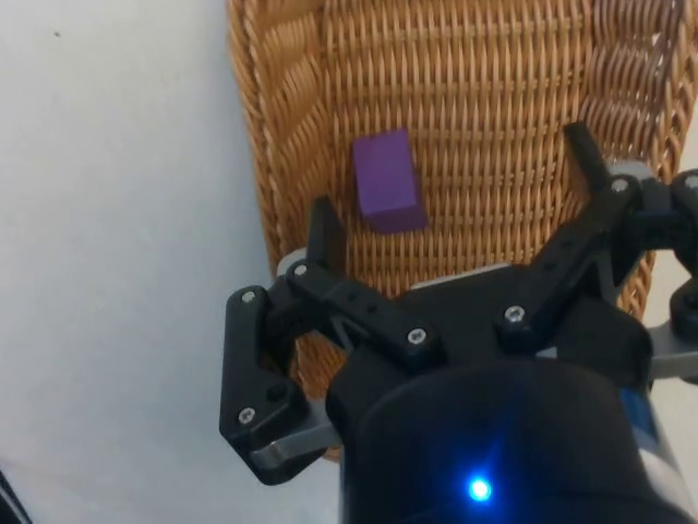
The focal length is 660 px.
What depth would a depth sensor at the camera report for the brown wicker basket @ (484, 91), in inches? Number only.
13.0
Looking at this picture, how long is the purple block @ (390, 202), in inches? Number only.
2.2
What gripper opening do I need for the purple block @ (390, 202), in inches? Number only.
1.2
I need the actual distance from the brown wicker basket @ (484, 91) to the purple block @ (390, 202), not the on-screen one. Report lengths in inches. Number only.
2.8
